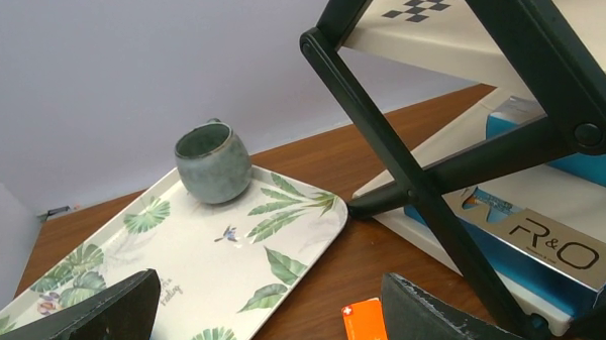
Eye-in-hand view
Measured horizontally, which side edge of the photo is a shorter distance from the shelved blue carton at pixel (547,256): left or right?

Right.

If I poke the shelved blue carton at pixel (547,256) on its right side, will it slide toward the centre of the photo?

Yes.

